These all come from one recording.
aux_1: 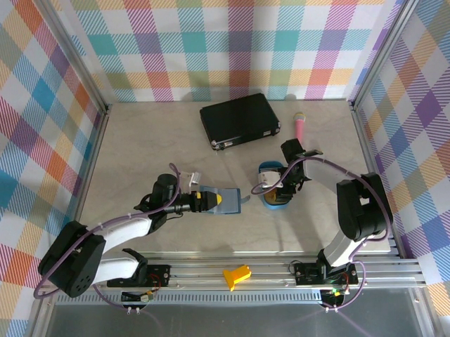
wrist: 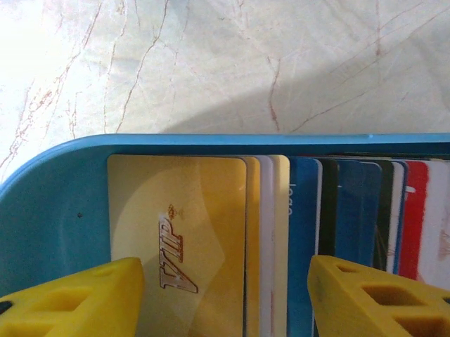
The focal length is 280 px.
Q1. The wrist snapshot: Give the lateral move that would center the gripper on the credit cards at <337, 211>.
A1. Right 0.039 metres.

